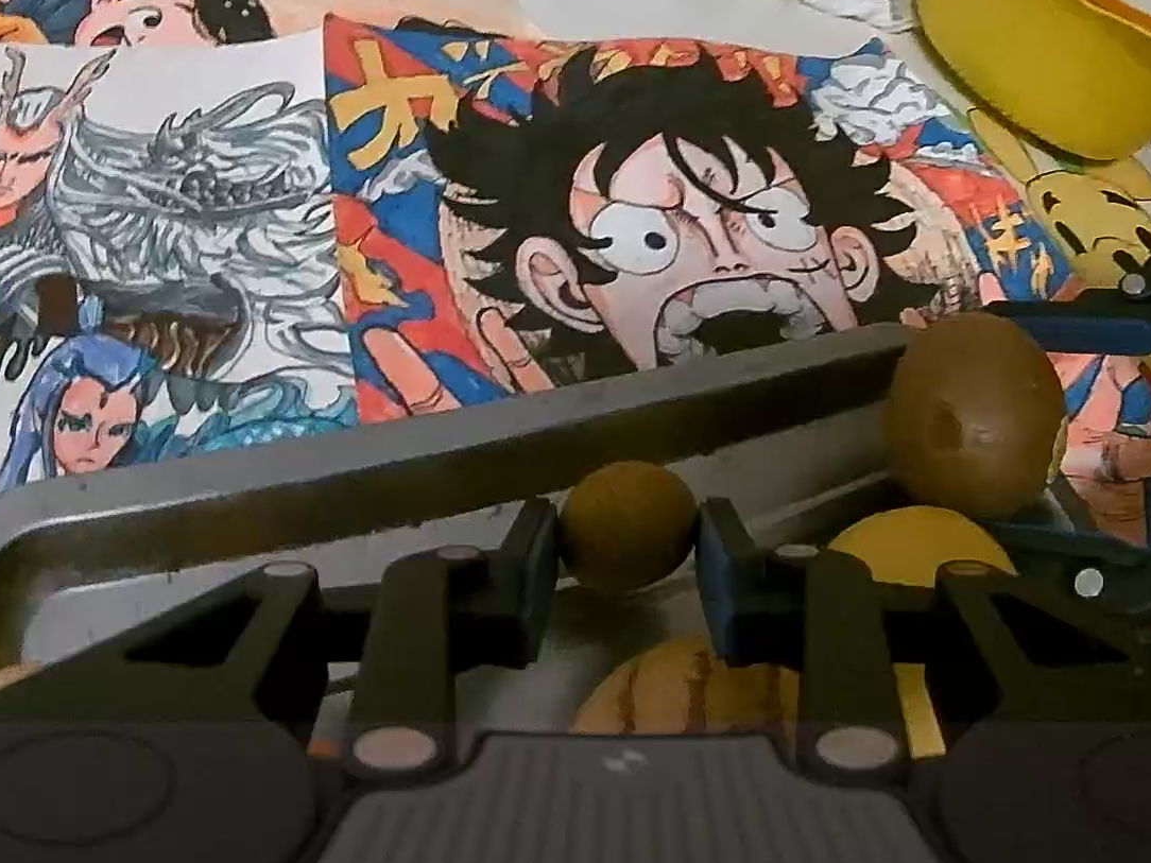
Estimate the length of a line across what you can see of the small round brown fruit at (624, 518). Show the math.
True size ≈ 2.6 cm
Edge pixels: (602, 468), (653, 583)
Size in the image = sqrt((653 - 602)^2 + (583 - 468)^2) = 126 px
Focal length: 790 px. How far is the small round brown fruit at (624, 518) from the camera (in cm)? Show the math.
Depth = focal length * true size / size in the image = 790 * 2.6 / 126 = 16.3 cm
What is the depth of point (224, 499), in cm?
14.7
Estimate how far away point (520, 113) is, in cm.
26.8
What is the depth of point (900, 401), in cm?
18.4
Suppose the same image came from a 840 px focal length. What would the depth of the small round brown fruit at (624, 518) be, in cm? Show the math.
Depth = focal length * true size / size in the image = 840 * 2.6 / 126 = 17.3 cm
